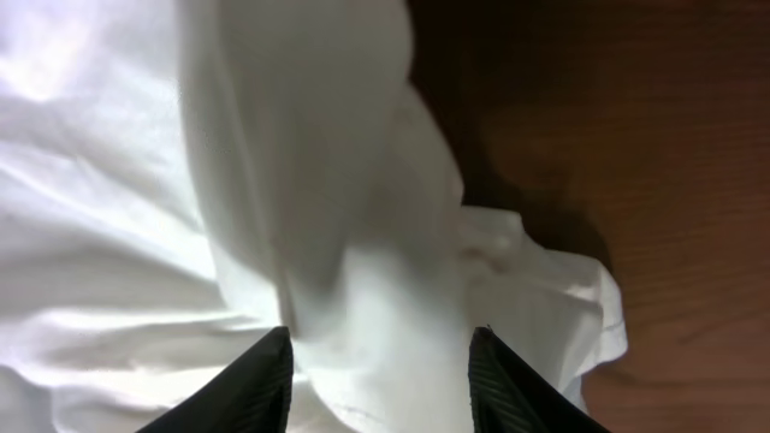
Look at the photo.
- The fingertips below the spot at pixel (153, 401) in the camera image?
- No.
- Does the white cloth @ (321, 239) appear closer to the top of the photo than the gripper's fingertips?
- Yes.
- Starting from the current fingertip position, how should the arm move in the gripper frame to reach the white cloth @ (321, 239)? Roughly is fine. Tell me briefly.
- That's 18 millimetres left, 14 millimetres up and 34 millimetres forward.
